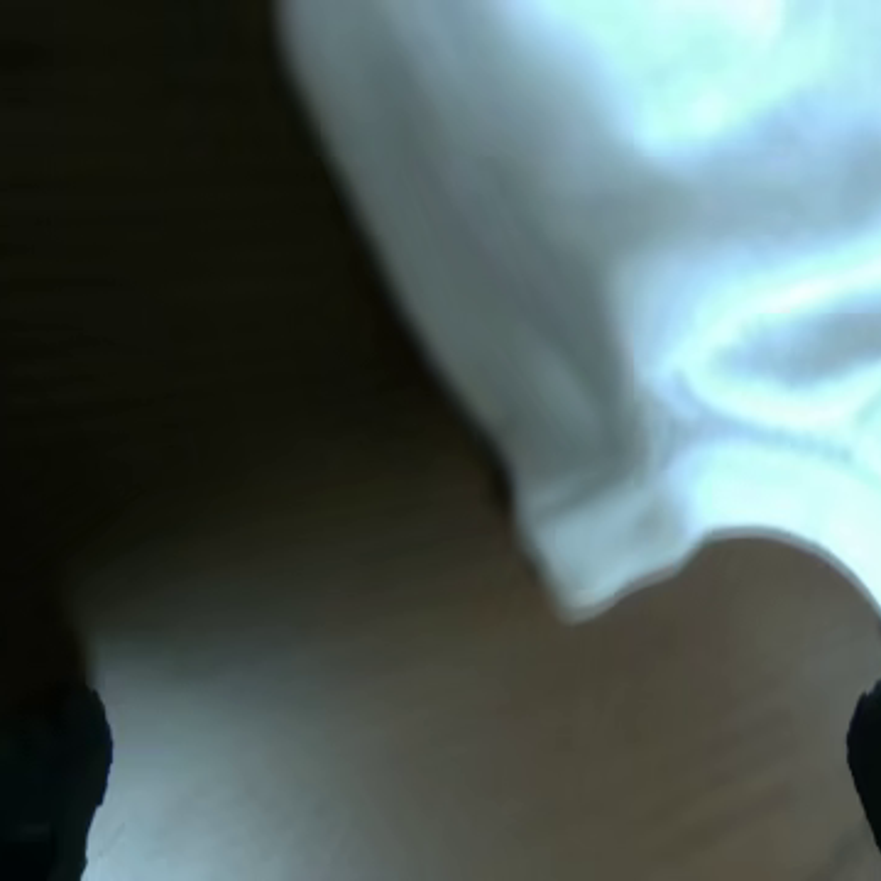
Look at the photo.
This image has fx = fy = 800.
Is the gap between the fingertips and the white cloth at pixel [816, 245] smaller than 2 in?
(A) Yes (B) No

B

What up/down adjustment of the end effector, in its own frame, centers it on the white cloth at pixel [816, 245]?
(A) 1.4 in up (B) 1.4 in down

A

